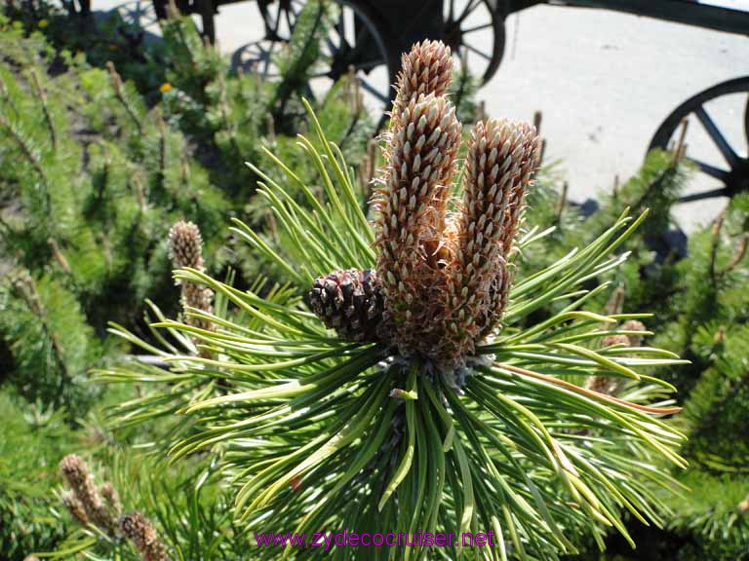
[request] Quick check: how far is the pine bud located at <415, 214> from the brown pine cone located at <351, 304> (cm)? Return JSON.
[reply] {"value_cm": 3.1}
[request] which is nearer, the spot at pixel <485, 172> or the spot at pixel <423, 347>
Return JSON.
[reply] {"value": "spot at pixel <485, 172>"}
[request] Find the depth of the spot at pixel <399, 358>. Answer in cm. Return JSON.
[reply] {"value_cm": 23.2}
